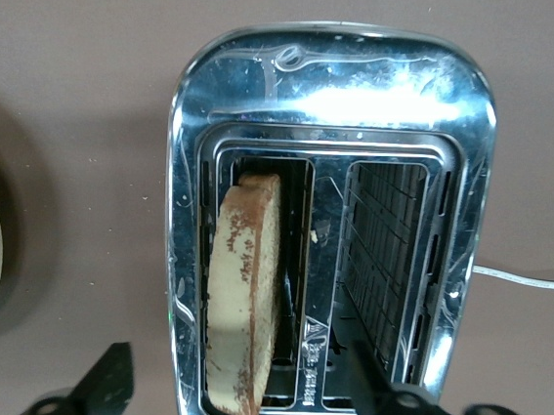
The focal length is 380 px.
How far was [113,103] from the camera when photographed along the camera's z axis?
330mm

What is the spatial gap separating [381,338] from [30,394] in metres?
0.408

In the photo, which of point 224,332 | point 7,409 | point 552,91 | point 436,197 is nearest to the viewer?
point 224,332

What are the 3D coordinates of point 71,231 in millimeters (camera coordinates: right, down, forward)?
(-201, 24, 361)

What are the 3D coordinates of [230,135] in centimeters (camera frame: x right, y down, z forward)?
(-2.0, -3.1, 16.3)

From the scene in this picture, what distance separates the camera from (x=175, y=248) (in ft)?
0.585

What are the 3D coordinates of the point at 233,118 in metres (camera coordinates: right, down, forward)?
(-0.019, -0.038, 0.161)

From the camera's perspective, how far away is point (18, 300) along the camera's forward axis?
38.0 cm

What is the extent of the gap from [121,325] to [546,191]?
0.447m

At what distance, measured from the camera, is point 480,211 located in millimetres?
181

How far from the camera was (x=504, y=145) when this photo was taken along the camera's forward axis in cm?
35.4

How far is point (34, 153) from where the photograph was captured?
33.9 cm

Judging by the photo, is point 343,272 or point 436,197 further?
point 343,272

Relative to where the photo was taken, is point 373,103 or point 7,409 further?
point 7,409

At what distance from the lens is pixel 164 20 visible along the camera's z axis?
0.313 m

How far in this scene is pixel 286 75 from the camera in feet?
0.516

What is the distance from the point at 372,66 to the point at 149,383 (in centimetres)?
40.5

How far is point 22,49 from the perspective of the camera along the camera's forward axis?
0.315 meters

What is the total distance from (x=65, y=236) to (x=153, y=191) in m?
0.101

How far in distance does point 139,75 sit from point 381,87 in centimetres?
24.0

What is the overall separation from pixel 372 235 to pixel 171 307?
0.453ft

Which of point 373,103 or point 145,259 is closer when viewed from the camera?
point 373,103

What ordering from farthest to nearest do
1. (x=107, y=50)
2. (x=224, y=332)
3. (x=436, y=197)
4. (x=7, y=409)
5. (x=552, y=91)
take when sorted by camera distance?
(x=7, y=409) → (x=552, y=91) → (x=107, y=50) → (x=436, y=197) → (x=224, y=332)
